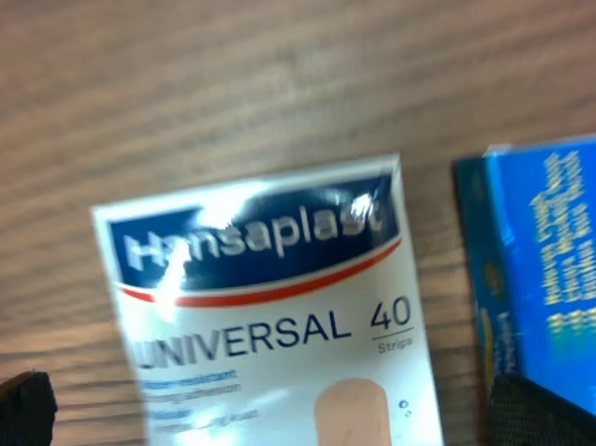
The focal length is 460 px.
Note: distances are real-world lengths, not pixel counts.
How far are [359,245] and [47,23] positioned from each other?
0.411ft

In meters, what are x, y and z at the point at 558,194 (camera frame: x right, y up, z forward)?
(0.067, 0.007, 0.123)

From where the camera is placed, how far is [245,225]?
0.377ft

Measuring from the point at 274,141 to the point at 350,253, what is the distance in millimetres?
53

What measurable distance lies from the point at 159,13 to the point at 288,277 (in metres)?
0.097

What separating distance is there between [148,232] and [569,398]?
0.118 meters

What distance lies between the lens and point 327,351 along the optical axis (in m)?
0.116

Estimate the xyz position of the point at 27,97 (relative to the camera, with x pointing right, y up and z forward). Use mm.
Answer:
(-91, 42, 147)

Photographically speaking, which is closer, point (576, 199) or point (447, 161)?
point (576, 199)

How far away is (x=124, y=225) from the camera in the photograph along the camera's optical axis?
0.113 meters

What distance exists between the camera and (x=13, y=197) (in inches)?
5.87

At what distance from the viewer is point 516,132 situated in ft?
0.496

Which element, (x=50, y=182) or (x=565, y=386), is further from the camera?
(x=50, y=182)

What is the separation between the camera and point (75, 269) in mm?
151

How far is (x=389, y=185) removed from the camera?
11.7 cm

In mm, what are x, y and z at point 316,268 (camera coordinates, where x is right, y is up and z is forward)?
(4, -11, 115)

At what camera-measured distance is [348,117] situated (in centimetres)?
15.0

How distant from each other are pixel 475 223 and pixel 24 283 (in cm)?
14.9

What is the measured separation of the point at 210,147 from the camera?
0.149 metres

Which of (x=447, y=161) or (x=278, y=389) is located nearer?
(x=278, y=389)

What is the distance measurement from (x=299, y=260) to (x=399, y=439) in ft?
0.175
